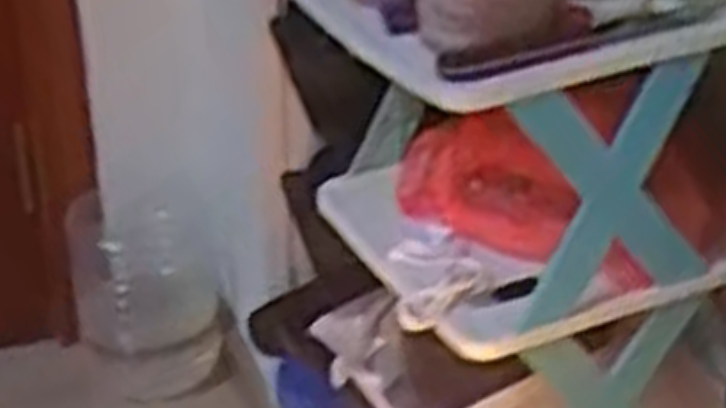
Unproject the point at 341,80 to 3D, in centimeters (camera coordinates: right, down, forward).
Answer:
(-1.6, -9.2, 107.7)

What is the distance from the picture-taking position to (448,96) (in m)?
0.838

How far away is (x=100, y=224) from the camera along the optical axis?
150.7 centimetres

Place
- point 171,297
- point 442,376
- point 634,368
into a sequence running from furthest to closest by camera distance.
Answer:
point 171,297
point 442,376
point 634,368

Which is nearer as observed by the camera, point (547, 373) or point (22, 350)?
point (547, 373)

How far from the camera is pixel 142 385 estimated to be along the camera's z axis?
152.1 cm

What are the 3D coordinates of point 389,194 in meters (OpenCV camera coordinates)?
(0.020, -0.007, 1.044)

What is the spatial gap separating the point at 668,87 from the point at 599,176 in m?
0.067

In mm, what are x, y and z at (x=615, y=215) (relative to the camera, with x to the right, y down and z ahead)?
(156, 7, 873)

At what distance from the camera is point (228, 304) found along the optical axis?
148.4cm

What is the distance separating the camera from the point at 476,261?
3.067ft

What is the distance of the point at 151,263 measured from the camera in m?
1.521

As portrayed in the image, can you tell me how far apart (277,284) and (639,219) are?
61.9 cm

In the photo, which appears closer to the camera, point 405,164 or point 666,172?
point 666,172

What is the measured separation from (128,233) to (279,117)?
27.6 cm

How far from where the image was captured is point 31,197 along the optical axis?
1643 mm

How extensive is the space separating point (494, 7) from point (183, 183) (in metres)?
0.706

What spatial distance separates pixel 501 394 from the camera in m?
1.025

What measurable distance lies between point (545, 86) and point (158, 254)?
0.792m

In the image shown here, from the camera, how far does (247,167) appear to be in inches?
54.24

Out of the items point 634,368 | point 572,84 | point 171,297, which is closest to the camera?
point 572,84

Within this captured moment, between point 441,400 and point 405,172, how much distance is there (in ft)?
0.541

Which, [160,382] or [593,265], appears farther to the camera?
[160,382]
